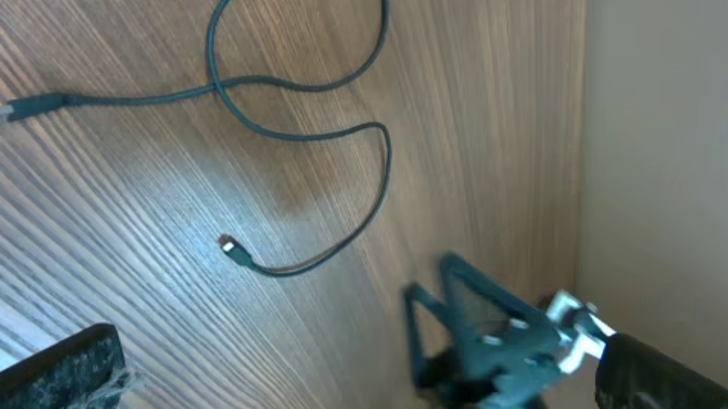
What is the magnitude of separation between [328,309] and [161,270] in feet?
0.63

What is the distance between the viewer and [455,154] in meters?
0.53

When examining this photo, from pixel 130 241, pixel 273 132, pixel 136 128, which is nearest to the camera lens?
pixel 136 128

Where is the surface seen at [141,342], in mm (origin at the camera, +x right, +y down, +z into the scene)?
(-168, 104, 379)

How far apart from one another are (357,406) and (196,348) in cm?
28.8

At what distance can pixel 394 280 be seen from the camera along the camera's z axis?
1.836ft

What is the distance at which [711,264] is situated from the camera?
26.80 inches

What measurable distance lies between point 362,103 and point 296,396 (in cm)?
32.4

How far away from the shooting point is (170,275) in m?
0.37

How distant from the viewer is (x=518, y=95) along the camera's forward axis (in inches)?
21.75

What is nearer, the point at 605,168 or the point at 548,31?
the point at 548,31

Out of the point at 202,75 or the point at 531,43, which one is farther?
the point at 531,43

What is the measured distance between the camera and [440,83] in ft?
1.51

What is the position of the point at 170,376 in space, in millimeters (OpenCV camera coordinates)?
(-159, 140, 412)

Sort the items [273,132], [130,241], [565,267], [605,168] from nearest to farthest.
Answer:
[130,241] < [273,132] < [605,168] < [565,267]

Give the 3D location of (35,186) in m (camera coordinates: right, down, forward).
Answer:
(-0.187, -0.010, 0.282)

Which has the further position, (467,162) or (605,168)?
(605,168)

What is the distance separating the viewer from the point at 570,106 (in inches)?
25.23

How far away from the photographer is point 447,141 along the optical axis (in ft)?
1.67

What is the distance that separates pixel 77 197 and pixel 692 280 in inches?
31.42

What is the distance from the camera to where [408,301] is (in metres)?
0.41

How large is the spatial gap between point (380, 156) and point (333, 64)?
0.356 ft

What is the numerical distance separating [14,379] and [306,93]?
320 mm
